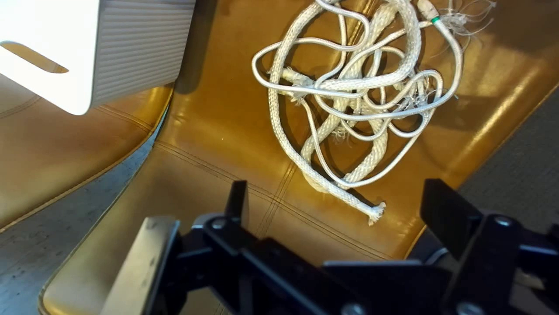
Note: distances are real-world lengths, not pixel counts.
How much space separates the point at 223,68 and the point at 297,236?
0.903ft

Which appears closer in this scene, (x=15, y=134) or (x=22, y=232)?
(x=15, y=134)

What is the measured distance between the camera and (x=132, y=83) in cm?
37.0

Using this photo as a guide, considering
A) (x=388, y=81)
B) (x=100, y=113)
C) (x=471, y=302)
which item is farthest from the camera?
(x=100, y=113)

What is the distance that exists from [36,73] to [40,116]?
15.0 cm

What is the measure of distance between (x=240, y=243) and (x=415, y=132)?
0.366m

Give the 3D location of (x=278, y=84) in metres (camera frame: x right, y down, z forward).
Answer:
(-0.001, -0.101, 0.436)

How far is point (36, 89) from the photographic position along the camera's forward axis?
1.117 feet

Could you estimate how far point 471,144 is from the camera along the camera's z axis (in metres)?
0.409

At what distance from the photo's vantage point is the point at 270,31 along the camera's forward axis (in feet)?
1.370

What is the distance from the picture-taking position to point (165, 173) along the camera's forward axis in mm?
485

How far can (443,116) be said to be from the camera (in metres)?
0.405

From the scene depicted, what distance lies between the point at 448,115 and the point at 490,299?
379 millimetres

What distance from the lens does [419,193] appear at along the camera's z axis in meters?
0.449

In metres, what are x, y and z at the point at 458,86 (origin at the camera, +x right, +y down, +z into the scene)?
(0.216, -0.086, 0.387)

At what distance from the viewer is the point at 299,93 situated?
1.394 ft

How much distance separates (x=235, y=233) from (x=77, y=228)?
633 millimetres

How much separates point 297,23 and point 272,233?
307 mm

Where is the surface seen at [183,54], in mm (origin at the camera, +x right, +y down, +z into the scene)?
(-137, -148, 457)

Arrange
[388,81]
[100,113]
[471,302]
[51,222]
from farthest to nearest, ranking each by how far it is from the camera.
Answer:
1. [51,222]
2. [100,113]
3. [388,81]
4. [471,302]

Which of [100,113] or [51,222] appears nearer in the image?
[100,113]

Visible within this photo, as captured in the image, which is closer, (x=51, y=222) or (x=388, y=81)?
(x=388, y=81)

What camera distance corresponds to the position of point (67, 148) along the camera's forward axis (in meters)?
0.436
